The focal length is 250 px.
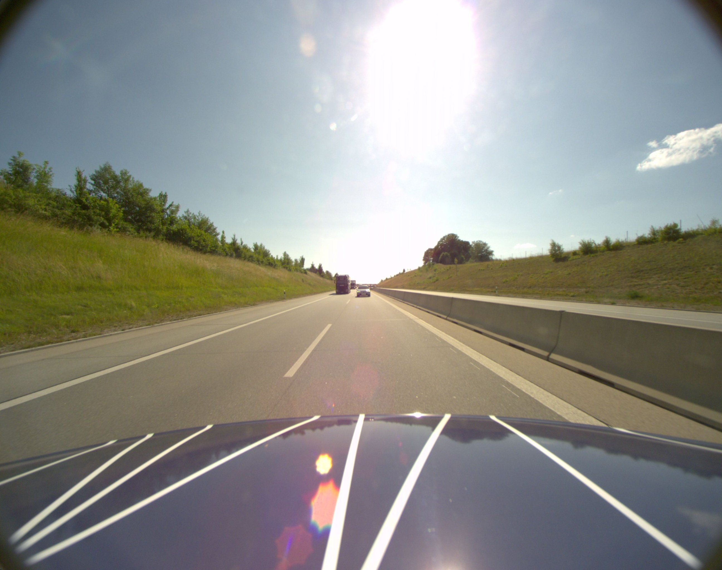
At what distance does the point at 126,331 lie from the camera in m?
10.1

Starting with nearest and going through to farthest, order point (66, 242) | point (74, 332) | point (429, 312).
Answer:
point (74, 332)
point (429, 312)
point (66, 242)

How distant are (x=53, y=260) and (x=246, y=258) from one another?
3394 cm

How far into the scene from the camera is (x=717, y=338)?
7435mm

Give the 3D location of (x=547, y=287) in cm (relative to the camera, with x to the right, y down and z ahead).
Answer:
(2087, 2, 2865)

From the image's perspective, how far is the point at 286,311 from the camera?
17.8 metres

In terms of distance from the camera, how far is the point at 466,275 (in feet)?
203

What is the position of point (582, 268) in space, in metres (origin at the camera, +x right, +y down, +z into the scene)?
(24.74, -2.11, 28.53)

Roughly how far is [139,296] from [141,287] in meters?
1.48

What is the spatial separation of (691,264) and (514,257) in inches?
1627

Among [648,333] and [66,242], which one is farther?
[66,242]

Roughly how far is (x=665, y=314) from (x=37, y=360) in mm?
23778

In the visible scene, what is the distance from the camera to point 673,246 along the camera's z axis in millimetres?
22908

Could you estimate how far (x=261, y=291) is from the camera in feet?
99.8

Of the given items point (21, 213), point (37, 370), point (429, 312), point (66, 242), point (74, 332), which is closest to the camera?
point (37, 370)

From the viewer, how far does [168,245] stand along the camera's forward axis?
1010 inches

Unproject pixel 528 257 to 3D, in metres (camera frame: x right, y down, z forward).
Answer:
(32.53, -5.95, 49.70)

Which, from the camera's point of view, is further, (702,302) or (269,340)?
(702,302)

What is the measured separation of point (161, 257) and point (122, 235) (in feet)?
19.5

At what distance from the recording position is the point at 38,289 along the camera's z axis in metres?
10.4

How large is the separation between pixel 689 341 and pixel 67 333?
19727mm

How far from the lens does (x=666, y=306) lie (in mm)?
14974

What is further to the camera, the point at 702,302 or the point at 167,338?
the point at 702,302
